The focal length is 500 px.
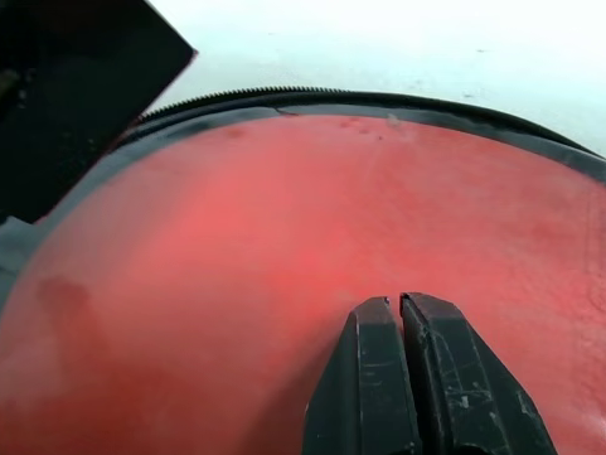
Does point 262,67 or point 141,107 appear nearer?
point 141,107

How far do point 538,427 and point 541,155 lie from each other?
4.13 inches

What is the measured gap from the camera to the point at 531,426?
0.200 feet

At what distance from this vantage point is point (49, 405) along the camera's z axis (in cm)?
9.9

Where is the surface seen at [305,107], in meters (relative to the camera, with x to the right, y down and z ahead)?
(0.001, -0.039, 0.166)

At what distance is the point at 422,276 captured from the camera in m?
0.116

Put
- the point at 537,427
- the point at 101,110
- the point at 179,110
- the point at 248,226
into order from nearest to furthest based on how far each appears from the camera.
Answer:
the point at 537,427 → the point at 101,110 → the point at 248,226 → the point at 179,110

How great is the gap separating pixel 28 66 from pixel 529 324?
0.352 feet

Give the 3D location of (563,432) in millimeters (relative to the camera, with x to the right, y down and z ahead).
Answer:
(50, 39, 89)

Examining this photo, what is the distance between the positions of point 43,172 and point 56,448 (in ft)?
0.170

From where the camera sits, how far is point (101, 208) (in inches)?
5.34

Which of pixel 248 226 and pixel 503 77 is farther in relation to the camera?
pixel 503 77

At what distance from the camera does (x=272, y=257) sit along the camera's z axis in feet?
0.397

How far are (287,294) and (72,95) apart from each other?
0.058 m

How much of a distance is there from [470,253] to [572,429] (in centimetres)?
4.5

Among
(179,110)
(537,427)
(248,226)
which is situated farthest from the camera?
(179,110)

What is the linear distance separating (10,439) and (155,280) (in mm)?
42

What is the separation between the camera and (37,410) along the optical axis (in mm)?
98

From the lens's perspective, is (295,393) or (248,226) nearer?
(295,393)

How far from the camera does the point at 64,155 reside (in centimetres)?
9.5

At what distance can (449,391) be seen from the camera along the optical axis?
0.065 meters

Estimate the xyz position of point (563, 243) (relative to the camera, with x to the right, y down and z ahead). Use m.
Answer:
(0.065, 0.004, 0.119)

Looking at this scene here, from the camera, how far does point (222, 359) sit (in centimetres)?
10.4
